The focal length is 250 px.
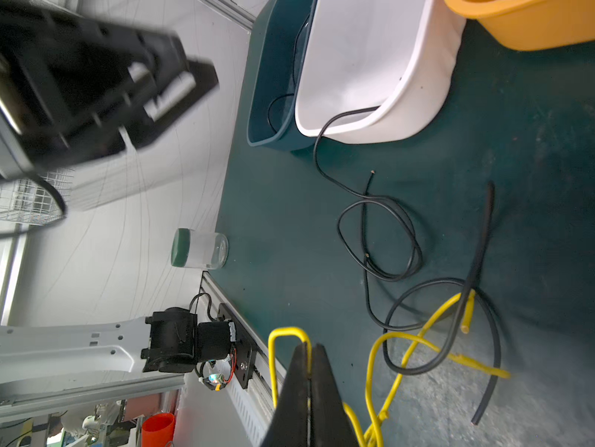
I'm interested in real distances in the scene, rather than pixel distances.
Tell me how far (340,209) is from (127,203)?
61.1 centimetres

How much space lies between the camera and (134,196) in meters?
0.671

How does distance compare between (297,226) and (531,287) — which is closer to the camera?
(531,287)

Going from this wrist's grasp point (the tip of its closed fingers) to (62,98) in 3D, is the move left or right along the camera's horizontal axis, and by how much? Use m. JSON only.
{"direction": "left", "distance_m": 0.106}

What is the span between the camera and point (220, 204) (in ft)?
2.411

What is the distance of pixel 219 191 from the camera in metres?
0.783

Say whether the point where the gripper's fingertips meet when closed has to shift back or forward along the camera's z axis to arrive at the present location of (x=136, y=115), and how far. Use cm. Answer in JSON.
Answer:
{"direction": "forward", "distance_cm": 2.3}

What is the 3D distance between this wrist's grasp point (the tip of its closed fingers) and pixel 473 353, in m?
0.138

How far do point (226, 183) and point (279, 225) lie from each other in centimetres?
36.7

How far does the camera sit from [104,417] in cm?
100.0

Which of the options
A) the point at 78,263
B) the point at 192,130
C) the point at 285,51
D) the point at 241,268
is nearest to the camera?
the point at 285,51

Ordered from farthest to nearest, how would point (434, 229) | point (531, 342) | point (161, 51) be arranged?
point (434, 229), point (531, 342), point (161, 51)

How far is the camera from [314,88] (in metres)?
0.296

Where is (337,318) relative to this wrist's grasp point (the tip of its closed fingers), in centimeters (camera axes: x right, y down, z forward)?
(4.1, 5.0, 18.3)

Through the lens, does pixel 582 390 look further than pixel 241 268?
No

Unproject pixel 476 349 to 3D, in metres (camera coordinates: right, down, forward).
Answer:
(0.120, 0.079, 0.164)

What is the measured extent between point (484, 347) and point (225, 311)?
0.481 meters

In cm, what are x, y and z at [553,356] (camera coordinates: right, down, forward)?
(14.1, 6.9, 13.3)

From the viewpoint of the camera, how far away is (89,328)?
0.380m

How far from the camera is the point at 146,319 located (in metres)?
0.420

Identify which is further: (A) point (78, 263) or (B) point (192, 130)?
(B) point (192, 130)

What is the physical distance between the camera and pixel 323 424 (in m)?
0.061

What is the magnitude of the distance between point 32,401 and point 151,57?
848mm

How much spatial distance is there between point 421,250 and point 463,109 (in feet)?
0.363

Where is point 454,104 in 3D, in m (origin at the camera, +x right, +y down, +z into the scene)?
(0.130, -0.092, 0.198)

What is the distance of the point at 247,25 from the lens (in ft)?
2.501

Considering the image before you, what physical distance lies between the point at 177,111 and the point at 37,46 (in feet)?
0.242
